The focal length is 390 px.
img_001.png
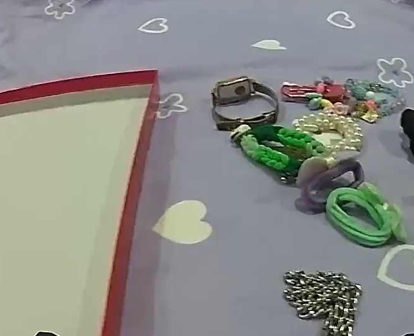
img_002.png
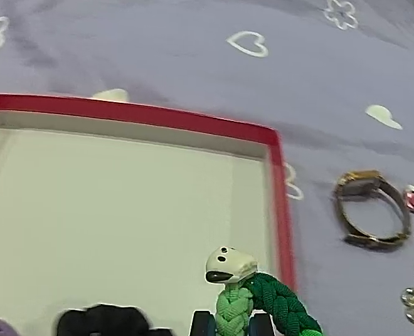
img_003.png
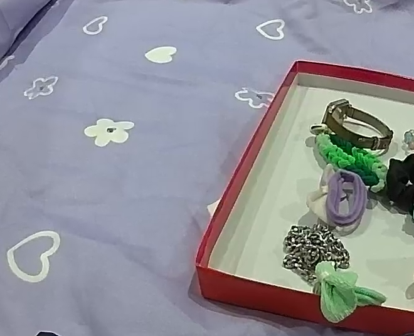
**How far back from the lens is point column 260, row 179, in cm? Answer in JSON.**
{"result_cm": 28.0}

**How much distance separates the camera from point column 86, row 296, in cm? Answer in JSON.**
{"result_cm": 20.3}

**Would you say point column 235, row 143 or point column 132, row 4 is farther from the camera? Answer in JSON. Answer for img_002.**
{"result": "point column 132, row 4"}

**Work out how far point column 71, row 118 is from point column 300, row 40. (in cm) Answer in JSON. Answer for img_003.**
{"result_cm": 28.2}

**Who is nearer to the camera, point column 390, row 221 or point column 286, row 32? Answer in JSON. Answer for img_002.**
{"result": "point column 390, row 221"}

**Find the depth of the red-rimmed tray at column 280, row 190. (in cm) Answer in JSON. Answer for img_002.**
{"result_cm": 23.4}

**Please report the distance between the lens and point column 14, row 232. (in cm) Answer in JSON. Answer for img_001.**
{"result_cm": 25.2}

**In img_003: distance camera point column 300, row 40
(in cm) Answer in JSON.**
{"result_cm": 45.3}

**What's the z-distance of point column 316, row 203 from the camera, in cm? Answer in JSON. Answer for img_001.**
{"result_cm": 23.9}

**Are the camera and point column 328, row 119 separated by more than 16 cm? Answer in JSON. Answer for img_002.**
{"result": true}

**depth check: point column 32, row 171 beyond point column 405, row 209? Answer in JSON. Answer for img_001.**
{"result": true}

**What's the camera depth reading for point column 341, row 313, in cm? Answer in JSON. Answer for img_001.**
{"result_cm": 17.9}

